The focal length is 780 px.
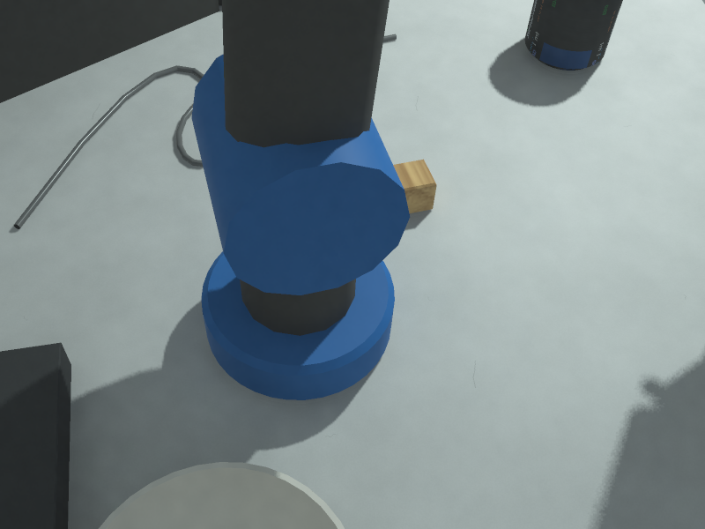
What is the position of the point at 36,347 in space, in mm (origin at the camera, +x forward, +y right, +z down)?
(437, -178, 47)

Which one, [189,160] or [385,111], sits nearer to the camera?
[189,160]

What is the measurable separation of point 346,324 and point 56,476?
0.17m

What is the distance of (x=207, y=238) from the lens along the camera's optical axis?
0.53 m

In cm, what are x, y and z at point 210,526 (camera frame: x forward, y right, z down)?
(39.4, -7.2, 13.3)

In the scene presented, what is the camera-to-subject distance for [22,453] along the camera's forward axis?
1.302 feet

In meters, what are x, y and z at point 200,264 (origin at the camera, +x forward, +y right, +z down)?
(0.512, -0.100, 0.000)

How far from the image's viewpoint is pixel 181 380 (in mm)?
457

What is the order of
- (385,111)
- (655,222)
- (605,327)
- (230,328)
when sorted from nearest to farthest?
(230,328), (605,327), (655,222), (385,111)

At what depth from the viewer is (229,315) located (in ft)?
1.46

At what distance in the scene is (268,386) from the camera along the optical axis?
439 mm

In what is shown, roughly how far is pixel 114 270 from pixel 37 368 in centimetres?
9.6

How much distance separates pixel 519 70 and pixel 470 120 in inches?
3.26

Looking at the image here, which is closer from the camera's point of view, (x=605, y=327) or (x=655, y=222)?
(x=605, y=327)

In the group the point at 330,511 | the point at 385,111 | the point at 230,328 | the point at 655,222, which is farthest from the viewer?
the point at 385,111

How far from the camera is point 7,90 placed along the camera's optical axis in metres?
0.60

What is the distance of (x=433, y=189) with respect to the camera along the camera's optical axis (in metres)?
0.53

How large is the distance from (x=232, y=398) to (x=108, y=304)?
10.6 cm

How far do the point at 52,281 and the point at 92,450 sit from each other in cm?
12.6

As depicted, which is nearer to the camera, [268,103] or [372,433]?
[268,103]

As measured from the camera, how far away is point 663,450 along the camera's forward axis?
1.442ft

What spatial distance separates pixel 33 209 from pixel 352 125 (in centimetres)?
29.7

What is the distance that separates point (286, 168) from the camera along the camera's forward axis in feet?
1.05
